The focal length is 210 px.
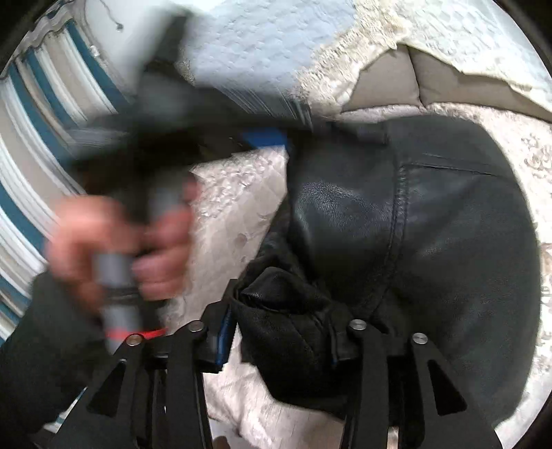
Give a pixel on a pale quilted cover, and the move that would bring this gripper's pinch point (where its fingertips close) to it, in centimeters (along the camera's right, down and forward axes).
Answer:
(234, 192), offset (-6.9, -9.8, 21.2)

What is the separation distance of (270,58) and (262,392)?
0.592 m

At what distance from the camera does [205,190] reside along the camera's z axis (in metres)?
0.409

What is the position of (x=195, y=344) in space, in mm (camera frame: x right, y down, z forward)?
(-29, 42, 65)

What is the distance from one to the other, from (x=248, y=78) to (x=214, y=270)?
0.494 meters

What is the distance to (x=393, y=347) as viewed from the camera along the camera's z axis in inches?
2.41

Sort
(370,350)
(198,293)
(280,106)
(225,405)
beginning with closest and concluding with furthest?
(370,350)
(280,106)
(225,405)
(198,293)

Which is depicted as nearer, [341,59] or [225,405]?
[225,405]

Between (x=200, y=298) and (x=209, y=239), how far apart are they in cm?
9.1

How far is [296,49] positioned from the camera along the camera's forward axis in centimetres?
34.3

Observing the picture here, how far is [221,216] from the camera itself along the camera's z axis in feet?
1.002

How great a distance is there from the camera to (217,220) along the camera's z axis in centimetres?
30.4

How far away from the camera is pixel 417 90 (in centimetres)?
34.2

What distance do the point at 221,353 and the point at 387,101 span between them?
562 mm

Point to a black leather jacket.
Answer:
[413,224]

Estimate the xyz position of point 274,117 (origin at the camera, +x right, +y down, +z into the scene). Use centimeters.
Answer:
(-0.1, -5.4, 9.1)

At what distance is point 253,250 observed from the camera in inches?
8.81

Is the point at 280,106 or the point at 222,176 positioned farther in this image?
the point at 222,176

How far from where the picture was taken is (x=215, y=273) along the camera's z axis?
226mm
